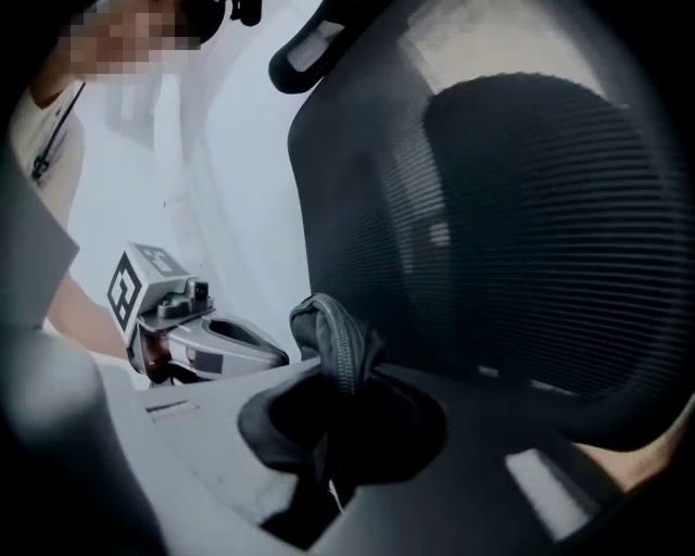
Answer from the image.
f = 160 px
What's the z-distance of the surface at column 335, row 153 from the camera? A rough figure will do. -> 18 cm
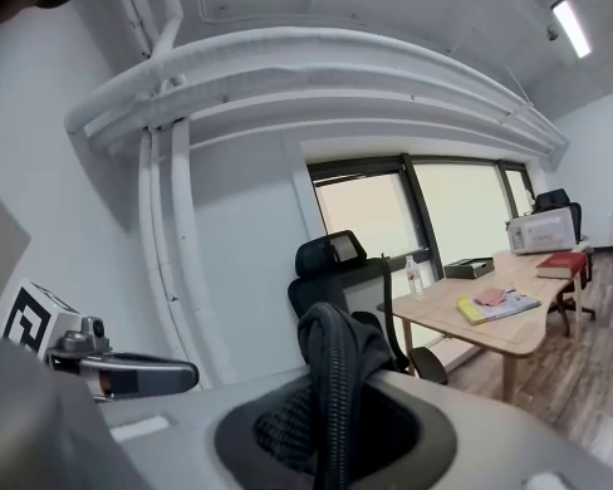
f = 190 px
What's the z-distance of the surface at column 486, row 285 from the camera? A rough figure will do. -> 63 cm
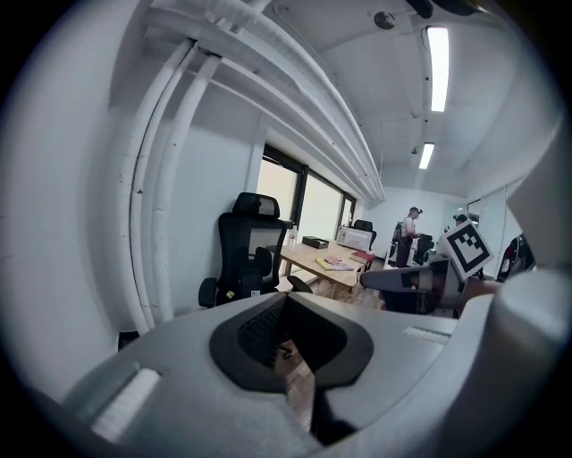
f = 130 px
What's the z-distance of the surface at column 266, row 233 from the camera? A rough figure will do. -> 106 cm
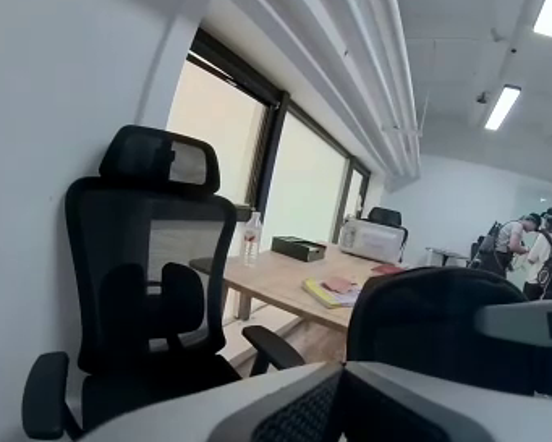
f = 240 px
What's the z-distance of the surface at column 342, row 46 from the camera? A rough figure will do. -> 133 cm
